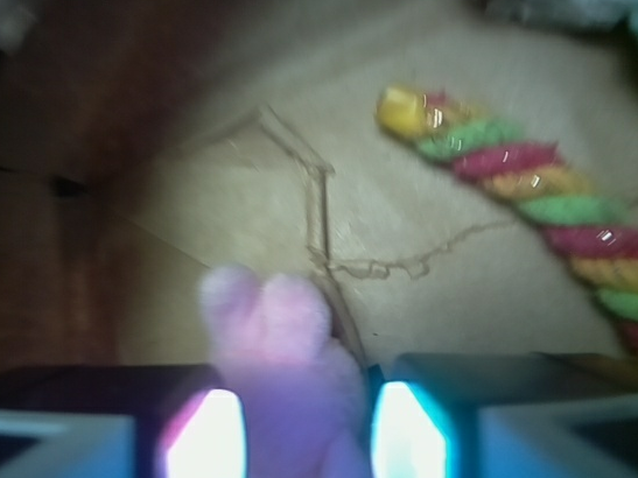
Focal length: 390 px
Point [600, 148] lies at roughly 9.9 centimeters from the camera.
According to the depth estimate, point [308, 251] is 12.3 centimeters from the camera.
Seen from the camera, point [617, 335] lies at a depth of 9.6 centimeters.
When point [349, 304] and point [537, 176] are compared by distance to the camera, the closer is point [537, 176].
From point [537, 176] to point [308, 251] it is 6.5 centimeters.
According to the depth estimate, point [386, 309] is 11.4 centimeters from the camera.
